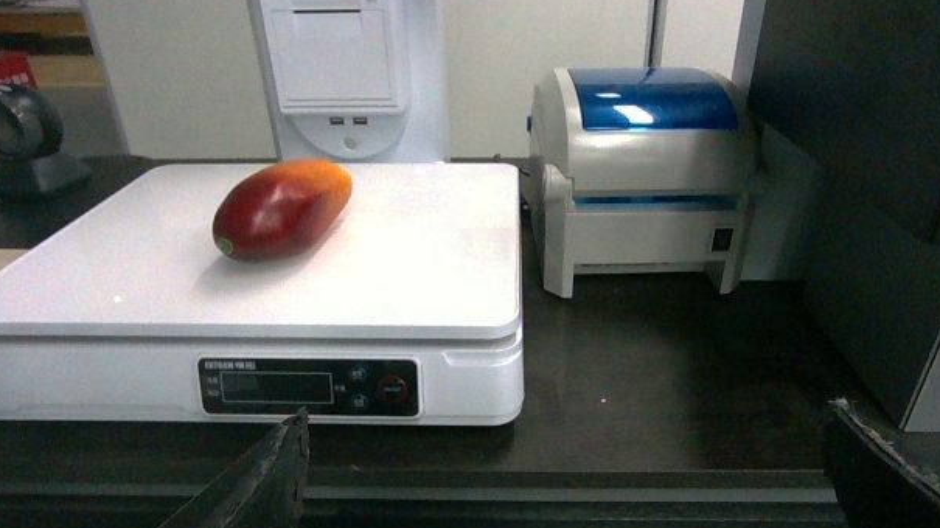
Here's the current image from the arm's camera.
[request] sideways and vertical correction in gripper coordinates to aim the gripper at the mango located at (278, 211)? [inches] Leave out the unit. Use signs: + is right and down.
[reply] [-6.1, 3.4]
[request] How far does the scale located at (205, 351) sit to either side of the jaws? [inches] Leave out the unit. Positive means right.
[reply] -7.3
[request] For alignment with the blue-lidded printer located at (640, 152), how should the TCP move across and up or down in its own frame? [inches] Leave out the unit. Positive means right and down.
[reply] [3.7, 3.2]
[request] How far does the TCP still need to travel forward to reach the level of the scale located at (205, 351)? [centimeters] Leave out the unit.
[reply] 22.1
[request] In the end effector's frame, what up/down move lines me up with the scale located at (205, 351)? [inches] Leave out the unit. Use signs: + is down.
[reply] 5.7
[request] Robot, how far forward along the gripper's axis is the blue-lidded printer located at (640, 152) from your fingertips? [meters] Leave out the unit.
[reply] 0.402
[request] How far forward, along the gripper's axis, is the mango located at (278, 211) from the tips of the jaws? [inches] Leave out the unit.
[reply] 11.5
